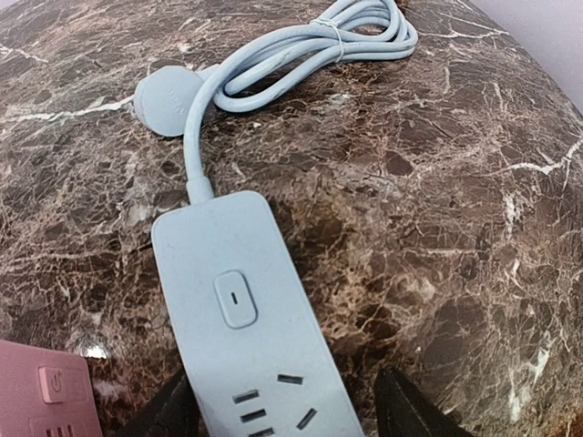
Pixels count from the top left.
Suppose two grippers wait at opposite side edges of the image. Which one, left or right, has the longer reach to the pink box located at column 47, row 401? Right
Would a leftward sideways sweep of the gripper, in the camera's view, be the direction that could clip the plug located at column 165, row 95? Yes
